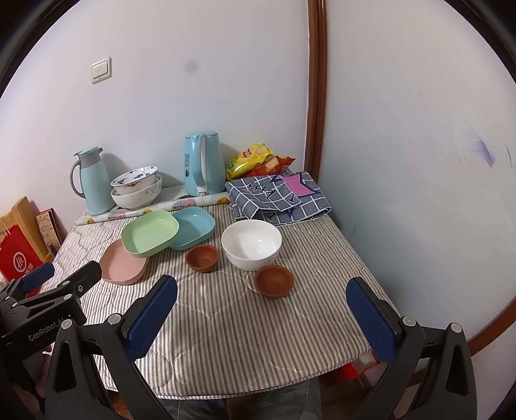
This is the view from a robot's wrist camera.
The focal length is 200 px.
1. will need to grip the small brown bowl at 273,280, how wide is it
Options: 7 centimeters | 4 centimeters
7 centimeters
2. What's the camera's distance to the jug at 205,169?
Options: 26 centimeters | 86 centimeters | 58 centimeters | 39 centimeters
58 centimeters
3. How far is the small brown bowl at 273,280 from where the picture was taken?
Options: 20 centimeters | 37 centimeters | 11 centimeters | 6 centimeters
37 centimeters
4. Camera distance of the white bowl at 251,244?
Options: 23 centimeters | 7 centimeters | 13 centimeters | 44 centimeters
44 centimeters
